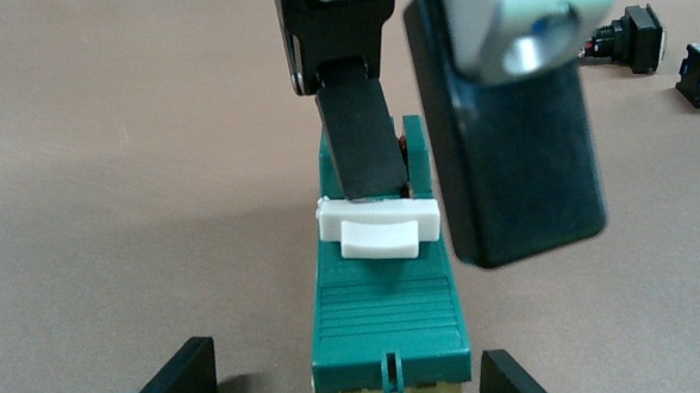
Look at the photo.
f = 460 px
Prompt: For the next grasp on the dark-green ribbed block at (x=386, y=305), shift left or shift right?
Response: Right

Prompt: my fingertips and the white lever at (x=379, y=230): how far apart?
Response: 2.2 in

